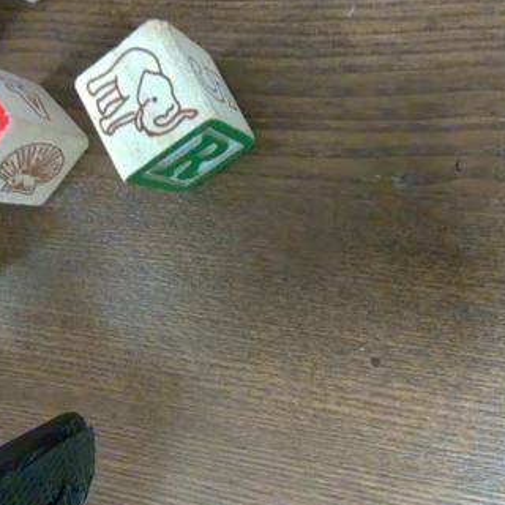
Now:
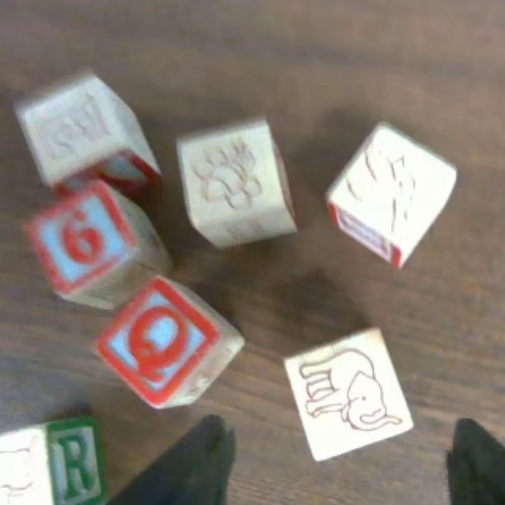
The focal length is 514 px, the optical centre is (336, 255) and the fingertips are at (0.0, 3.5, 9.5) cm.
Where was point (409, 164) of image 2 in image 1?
out of view
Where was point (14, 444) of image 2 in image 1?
out of view
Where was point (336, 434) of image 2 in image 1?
[135, 147]
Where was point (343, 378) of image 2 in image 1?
[130, 83]
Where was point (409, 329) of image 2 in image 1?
[235, 42]
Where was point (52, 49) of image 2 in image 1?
out of view
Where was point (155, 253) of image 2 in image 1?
out of view
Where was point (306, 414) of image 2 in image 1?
[103, 134]
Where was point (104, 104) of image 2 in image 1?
out of view
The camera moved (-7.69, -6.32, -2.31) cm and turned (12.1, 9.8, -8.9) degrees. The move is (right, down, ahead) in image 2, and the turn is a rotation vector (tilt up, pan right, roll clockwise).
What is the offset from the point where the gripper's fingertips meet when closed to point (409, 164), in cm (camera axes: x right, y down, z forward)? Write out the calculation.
In image 1: out of view, so can't triangulate
Depth by eye: about 16.7 cm
Right of the camera = (x - centre x) * depth / focal length = (409 - 336) * 16.7 / 514 = 2.4 cm
Down from the camera = (y - centre y) * depth / focal length = (164 - 255) * 16.7 / 514 = -3.0 cm
From the fingertips = (right, down, depth) - fingertips = (2.4, -3.0, 16.7) - (0.0, 3.5, 9.5) = (2.4, -6.5, 7.2) cm
Would the fingertips close on that exact spot? no
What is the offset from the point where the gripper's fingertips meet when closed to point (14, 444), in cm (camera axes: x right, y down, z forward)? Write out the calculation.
In image 1: out of view, so can't triangulate
Depth by eye: about 15.3 cm
Right of the camera = (x - centre x) * depth / focal length = (14 - 336) * 15.3 / 514 = -9.6 cm
Down from the camera = (y - centre y) * depth / focal length = (444 - 255) * 15.3 / 514 = 5.6 cm
From the fingertips = (right, down, depth) - fingertips = (-9.6, 5.6, 15.3) - (0.0, 3.5, 9.5) = (-9.6, 2.1, 5.8) cm
Would the fingertips close on that exact spot? no
